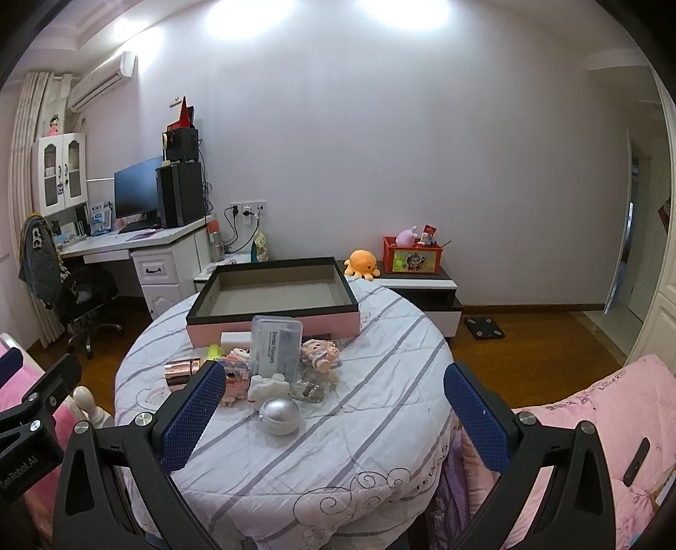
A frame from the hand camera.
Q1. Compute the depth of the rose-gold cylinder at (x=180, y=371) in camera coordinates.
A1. The camera is 28 cm from the rose-gold cylinder at (x=180, y=371).

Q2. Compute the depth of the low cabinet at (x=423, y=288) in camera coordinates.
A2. The camera is 131 cm from the low cabinet at (x=423, y=288).

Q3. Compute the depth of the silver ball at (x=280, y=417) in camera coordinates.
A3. The camera is 24 cm from the silver ball at (x=280, y=417).

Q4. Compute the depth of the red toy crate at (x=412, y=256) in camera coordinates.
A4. The camera is 142 cm from the red toy crate at (x=412, y=256).

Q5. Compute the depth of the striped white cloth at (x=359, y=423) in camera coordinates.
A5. The camera is 27 cm from the striped white cloth at (x=359, y=423).

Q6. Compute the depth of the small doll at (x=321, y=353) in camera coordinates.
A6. The camera is 34 cm from the small doll at (x=321, y=353).

